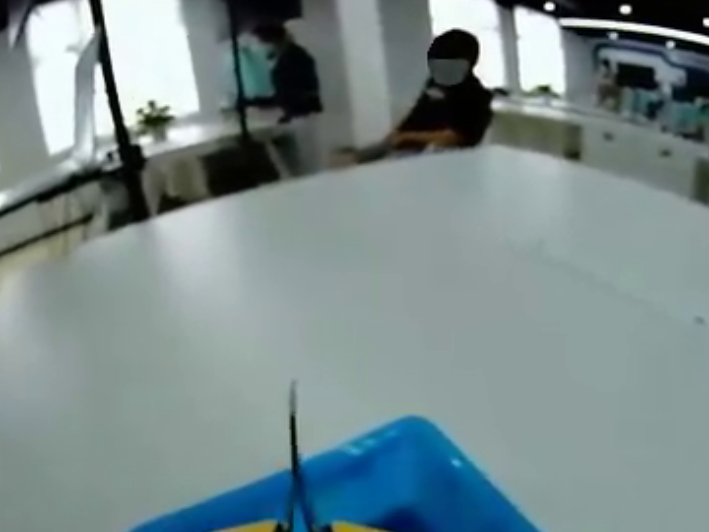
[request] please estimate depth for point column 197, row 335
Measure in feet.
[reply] 1.0 feet
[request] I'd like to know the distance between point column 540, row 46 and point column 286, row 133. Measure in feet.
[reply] 16.1 feet
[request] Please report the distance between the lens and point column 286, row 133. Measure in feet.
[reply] 6.9 feet
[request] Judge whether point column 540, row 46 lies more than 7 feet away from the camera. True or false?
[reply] true
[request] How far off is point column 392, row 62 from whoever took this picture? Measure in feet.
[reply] 11.0 feet
